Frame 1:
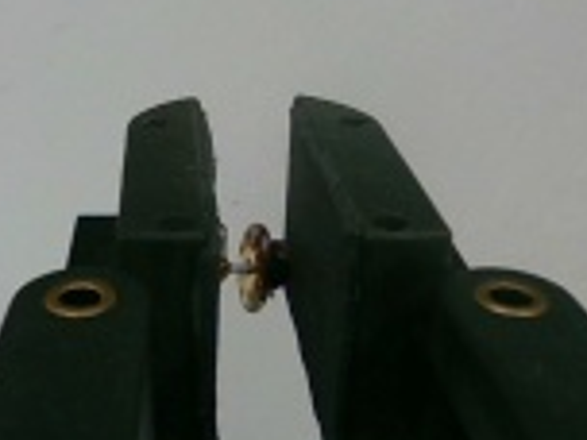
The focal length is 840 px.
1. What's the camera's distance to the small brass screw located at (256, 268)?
~0.098m
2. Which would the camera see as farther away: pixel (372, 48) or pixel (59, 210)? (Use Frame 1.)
Pixel (372, 48)
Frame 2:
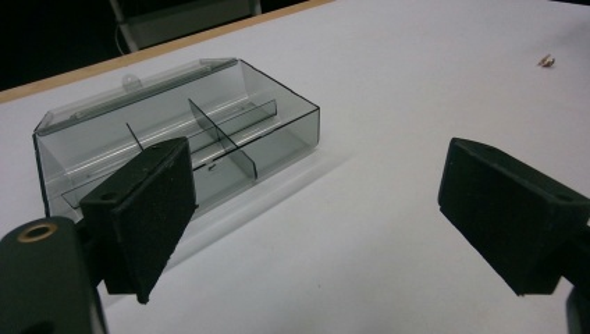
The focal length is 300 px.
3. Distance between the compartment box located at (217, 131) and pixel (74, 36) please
~1.769m
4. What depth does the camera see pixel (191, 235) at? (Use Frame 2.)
~0.208m
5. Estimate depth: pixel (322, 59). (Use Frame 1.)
~0.312m
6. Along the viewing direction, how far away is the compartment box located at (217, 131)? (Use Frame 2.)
~0.257m
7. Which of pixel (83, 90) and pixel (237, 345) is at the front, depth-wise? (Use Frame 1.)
Pixel (237, 345)
